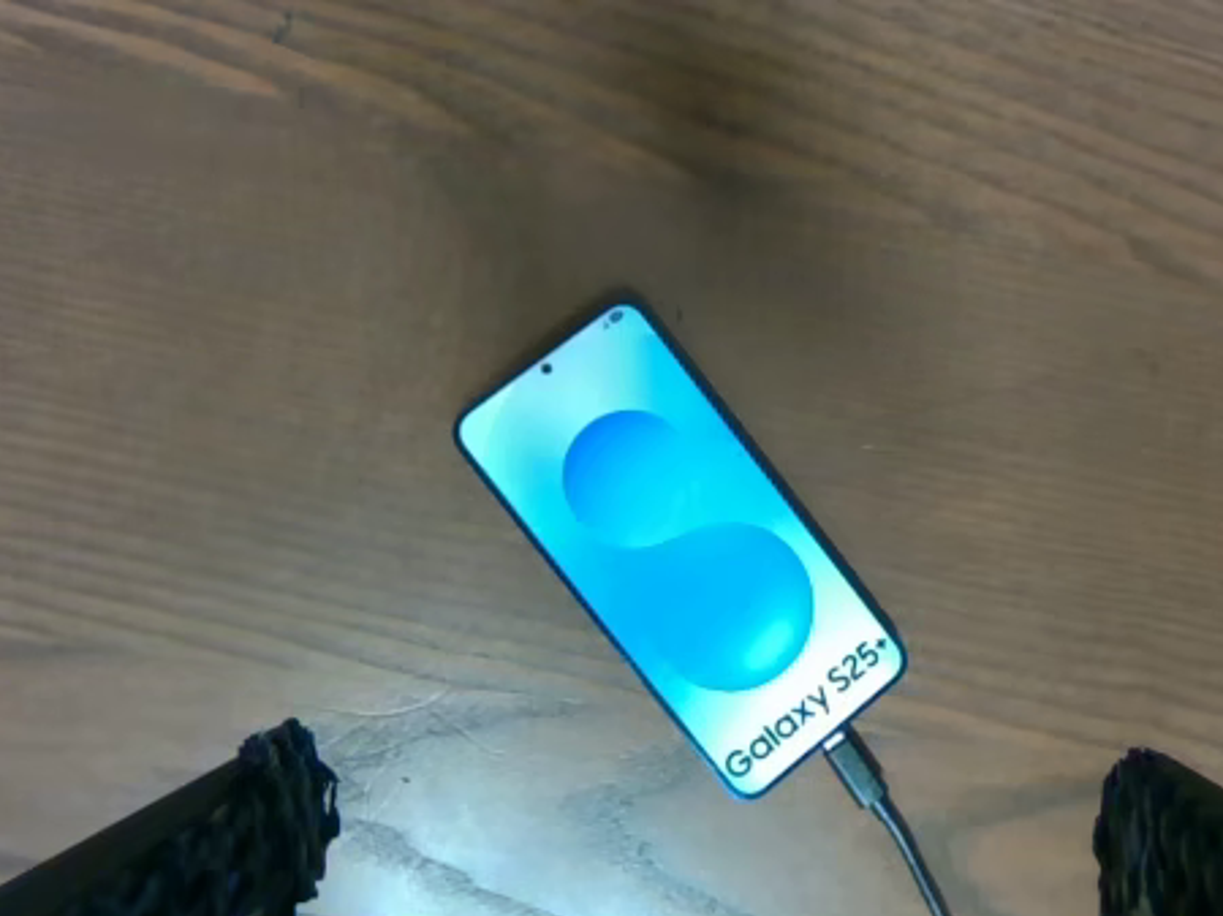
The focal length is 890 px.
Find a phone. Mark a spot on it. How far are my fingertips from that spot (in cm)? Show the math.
Where the fingertips would meet: at (704, 803), depth ≈ 9.5 cm
Phone: at (612, 452), depth ≈ 28.5 cm
Forward = object depth - fingertip depth = 28.5 - 9.5 = 19.0 cm
Right of the fingertips ≈ -3.1 cm
Down from the fingertips ≈ -4.6 cm
Straight-line distance = √(forward² + right² + down²) = √(19.0² + (-3.1)² + (-4.6)²) = 19.8 cm
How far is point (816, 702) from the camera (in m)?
0.29
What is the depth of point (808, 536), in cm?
29.2
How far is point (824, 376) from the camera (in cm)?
30.7
